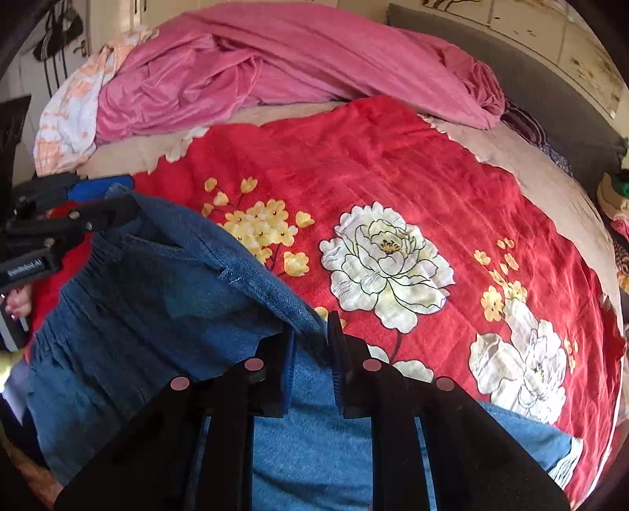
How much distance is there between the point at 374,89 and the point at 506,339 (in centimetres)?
53.3

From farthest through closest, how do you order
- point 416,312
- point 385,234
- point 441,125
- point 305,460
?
point 441,125 > point 385,234 > point 416,312 > point 305,460

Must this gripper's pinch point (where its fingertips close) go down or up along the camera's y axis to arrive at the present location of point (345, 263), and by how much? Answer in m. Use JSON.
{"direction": "up", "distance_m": 0.033}

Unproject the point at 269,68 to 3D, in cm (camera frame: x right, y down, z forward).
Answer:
(-9.0, -40.0, 38.6)

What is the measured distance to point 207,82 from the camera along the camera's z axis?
342 millimetres

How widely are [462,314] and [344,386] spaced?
14.3cm

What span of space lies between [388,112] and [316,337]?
459 mm

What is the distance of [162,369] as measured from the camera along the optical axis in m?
0.117

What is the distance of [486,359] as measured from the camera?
141 millimetres

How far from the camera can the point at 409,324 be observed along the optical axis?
158 millimetres

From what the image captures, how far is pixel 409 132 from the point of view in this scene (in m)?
0.376

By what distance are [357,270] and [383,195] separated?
0.103m

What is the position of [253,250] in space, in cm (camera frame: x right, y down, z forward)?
(-4.7, -0.6, 18.9)

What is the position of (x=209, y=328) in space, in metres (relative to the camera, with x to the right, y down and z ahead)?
(-0.062, 0.042, 0.133)

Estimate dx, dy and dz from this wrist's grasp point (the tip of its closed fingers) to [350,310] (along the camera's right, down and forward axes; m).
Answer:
(0.025, 0.000, 0.034)

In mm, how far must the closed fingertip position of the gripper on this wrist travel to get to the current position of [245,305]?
41

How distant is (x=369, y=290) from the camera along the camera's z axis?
17.0 centimetres

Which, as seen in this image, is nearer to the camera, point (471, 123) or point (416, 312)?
point (416, 312)

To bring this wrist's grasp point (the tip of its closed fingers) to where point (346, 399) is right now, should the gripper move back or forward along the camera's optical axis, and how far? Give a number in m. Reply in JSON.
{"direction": "back", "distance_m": 0.063}

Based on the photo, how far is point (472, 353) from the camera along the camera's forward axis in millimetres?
145

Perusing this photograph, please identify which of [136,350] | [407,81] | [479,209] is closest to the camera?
[136,350]

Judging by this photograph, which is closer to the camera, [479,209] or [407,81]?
[479,209]

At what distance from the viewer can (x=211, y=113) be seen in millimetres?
344

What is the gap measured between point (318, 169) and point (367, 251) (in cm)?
11.0

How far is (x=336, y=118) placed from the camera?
365mm

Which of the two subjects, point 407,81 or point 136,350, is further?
point 407,81

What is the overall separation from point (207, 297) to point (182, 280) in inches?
0.77
